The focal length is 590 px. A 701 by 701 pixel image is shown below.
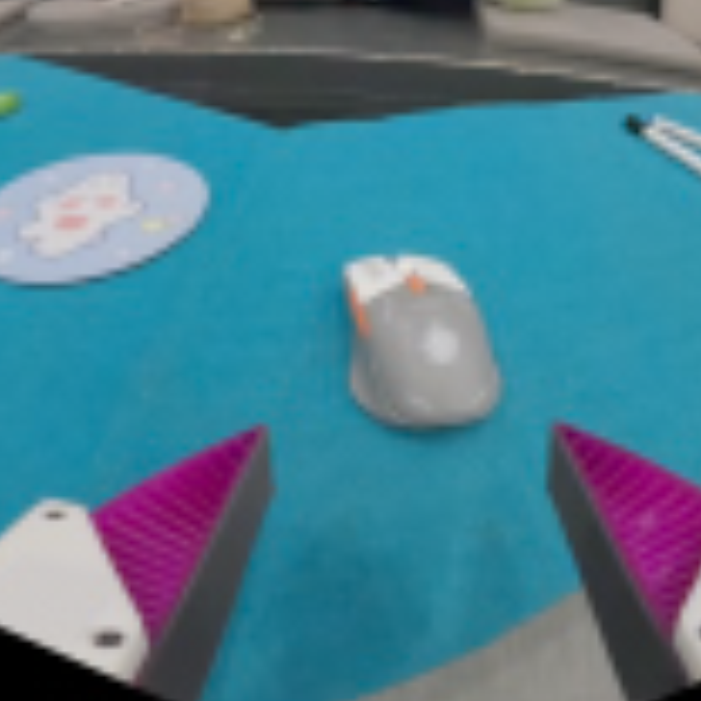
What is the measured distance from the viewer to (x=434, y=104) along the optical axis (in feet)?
2.734

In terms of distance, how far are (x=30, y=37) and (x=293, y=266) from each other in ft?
3.294

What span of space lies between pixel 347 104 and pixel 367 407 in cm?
69.8

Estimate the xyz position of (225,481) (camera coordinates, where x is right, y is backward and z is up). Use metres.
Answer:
(-0.031, -0.141, -0.033)

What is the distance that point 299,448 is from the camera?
265mm

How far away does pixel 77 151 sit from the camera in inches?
19.82

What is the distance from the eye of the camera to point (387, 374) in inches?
10.57

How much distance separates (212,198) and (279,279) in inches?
4.90

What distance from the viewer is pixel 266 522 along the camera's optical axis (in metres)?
0.236

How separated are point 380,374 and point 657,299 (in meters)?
0.205

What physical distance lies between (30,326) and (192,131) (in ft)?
1.032

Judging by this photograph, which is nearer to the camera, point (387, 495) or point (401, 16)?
point (387, 495)

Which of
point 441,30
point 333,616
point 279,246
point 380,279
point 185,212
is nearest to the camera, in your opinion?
point 333,616

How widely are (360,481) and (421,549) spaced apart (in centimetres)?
4.1

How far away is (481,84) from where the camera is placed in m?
0.804

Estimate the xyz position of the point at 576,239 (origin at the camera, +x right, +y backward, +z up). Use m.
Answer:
(0.164, -0.401, 0.077)

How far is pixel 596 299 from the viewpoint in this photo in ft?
1.147

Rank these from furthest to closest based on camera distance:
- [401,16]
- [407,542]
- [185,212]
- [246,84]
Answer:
[401,16]
[246,84]
[185,212]
[407,542]

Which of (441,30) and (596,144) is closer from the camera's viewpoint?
(596,144)

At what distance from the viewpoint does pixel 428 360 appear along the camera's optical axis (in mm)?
263

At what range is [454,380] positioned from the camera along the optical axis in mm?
261

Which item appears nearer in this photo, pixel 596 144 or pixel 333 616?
pixel 333 616

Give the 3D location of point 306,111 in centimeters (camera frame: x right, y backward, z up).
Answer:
(-7.3, -86.4, 36.7)
